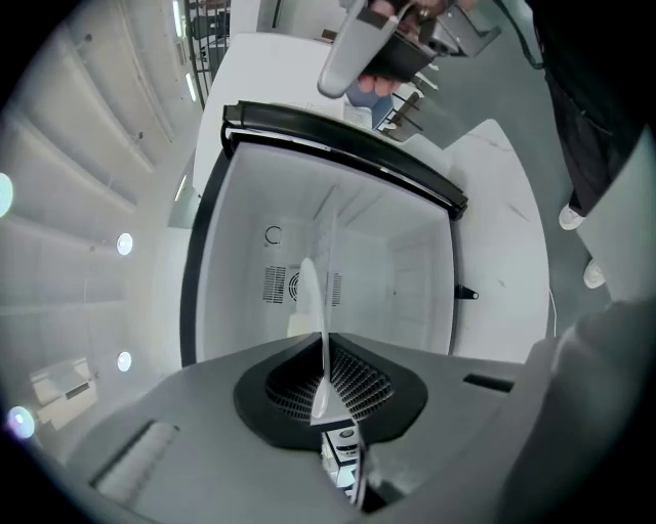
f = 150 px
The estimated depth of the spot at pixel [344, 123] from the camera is 168 mm.
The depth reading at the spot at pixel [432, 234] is 322 mm.
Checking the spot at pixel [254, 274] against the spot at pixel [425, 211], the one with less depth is the spot at pixel [425, 211].
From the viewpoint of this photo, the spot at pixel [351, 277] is 411 mm away.
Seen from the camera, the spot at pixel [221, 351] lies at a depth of 173 mm.
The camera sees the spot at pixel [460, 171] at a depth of 285 mm.
